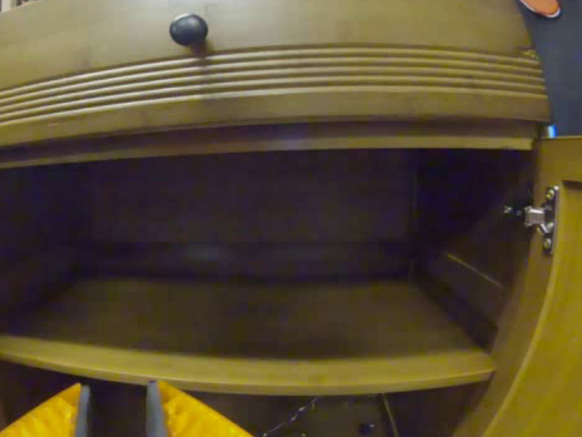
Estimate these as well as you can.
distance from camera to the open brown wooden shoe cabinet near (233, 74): 25.6 cm
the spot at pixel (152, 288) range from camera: 54.9 cm
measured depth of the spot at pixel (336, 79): 26.0 cm
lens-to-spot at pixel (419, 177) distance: 64.6 cm
